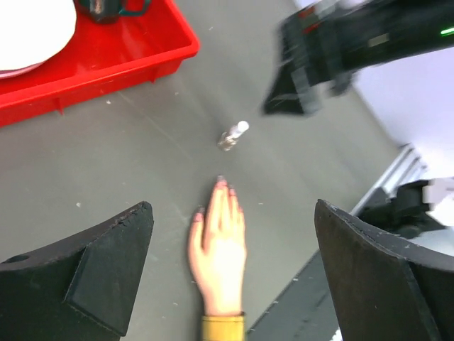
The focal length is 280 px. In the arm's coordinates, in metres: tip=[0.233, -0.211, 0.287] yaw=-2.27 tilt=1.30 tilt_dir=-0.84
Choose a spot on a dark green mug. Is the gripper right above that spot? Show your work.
Dark green mug: pixel (103, 11)
Spot straight below the gripper: (147, 255)
Gap right in the picture ≈ -0.117 m
Gap up in the picture ≈ 0.347 m
Picture right, in the arm's axes = (cos(yaw), sin(yaw)) = (cos(-2.27), sin(-2.27)) = (-0.644, -0.765)
Picture up, in the arm's axes = (-sin(yaw), cos(yaw)) = (0.765, -0.644)
Move = gap right × picture right + gap up × picture up = -0.117 × (-0.644, -0.765) + 0.347 × (0.765, -0.644) = (0.341, -0.134) m
Goal = tip + move = (0.233, -0.211) + (0.341, -0.134) = (0.574, -0.345) m
Distance to move = √(0.341² + (-0.134)²) = 0.366 m
Lined up (within 0.02 m)? 0.366 ≥ 0.02, so no
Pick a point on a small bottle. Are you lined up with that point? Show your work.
Small bottle: pixel (229, 138)
Spot straight below the gripper: (147, 255)
Gap right in the picture ≈ 0.107 m
Gap up in the picture ≈ 0.191 m
Picture right, in the arm's axes = (cos(yaw), sin(yaw)) = (cos(-2.27), sin(-2.27)) = (-0.644, -0.765)
Picture up, in the arm's axes = (-sin(yaw), cos(yaw)) = (0.765, -0.644)
Move = gap right × picture right + gap up × picture up = 0.107 × (-0.644, -0.765) + 0.191 × (0.765, -0.644) = (0.077, -0.205) m
Goal = tip + move = (0.233, -0.211) + (0.077, -0.205) = (0.310, -0.416) m
Distance to move = √(0.077² + (-0.205)²) = 0.219 m
Lined up (within 0.02 m)? 0.219 ≥ 0.02, so no
